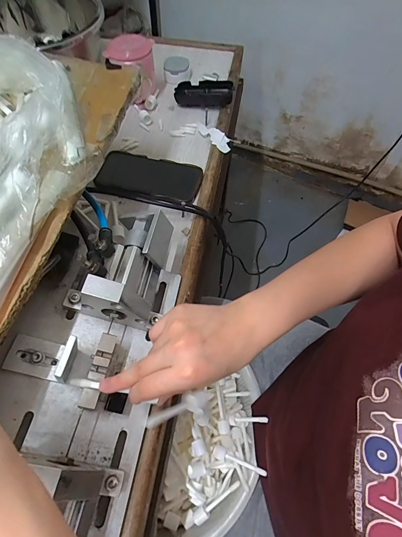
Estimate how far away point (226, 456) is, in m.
0.45
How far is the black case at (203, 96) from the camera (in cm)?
60.7
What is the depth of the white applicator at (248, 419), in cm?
49.2
